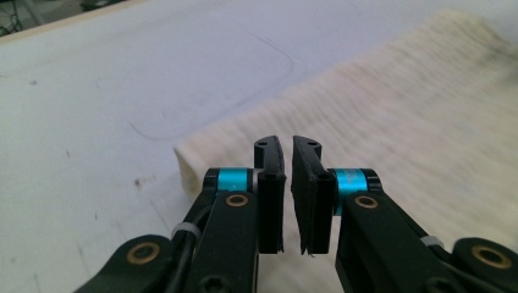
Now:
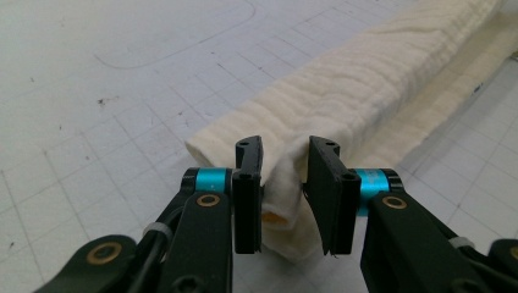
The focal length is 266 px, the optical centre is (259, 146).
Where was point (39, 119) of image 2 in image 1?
[75, 204]
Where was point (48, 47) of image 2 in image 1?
[83, 112]
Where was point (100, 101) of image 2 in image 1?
[137, 183]
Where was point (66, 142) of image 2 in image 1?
[102, 236]
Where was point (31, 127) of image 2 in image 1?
[66, 216]
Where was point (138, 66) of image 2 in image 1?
[174, 136]
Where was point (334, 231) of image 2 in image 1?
on the gripper
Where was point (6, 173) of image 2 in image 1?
[41, 278]
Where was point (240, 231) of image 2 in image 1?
on the gripper
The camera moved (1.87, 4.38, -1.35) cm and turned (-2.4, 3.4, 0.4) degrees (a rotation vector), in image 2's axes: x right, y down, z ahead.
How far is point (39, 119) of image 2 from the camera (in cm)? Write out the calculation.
Match in image 1: (75, 204)
Lens distortion: small
With the camera's turn undone = (75, 204) rotated by (2.4, -3.4, -0.4) degrees = (53, 196)
Disparity in y = 196 - 119 = 77 px
Pixels from centre = 196 - 146 = 50 px
Depth = (focal length * move down - pixels from centre * move ahead) / disparity = (266 * 4.38 - 50 * (-1.35)) / 77 = (1165.08 - (-67.5)) / 77 = 1232.58 / 77 = 16.0 cm
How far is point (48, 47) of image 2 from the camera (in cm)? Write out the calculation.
Match in image 1: (83, 112)
Lens distortion: small
With the camera's turn undone = (83, 112) rotated by (2.4, -3.4, -0.4) degrees = (58, 100)
Disparity in y = 100 - 47 = 53 px
Pixels from centre = 100 - 146 = -46 px
Depth = (focal length * move down - pixels from centre * move ahead) / disparity = (266 * 4.38 - (-46) * (-1.35)) / 53 = (1165.08 - 62.1) / 53 = 1102.98 / 53 = 20.8 cm
